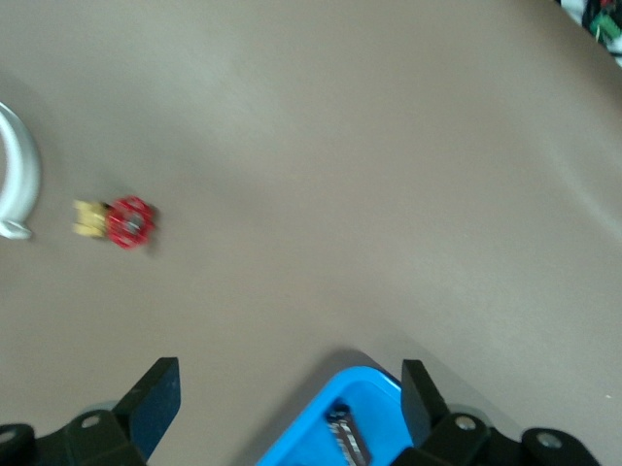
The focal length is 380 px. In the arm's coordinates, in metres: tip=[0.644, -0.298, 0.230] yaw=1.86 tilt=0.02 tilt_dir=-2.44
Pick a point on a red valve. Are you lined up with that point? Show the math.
Red valve: at (130, 216)
Going straight down, the gripper lands at: (306, 280)
Offset right in the picture ≈ -0.166 m
Offset up in the picture ≈ 0.072 m
Picture right, in the arm's axes = (cos(yaw), sin(yaw)) = (cos(1.86), sin(1.86)) = (-0.285, 0.958)
Picture up, in the arm's axes = (-sin(yaw), cos(yaw)) = (-0.958, -0.285)
Move = offset right * picture right + offset up * picture up = -0.166 * (-0.285, 0.958) + 0.072 * (-0.958, -0.285) = (-0.022, -0.180) m
New position = tip + move = (0.644, -0.298) + (-0.022, -0.180) = (0.622, -0.478) m
Length of the move = sqrt((-0.022)^2 + (-0.180)^2) = 0.181 m
Lined up (within 0.02 m)? 0.181 >= 0.02, so no
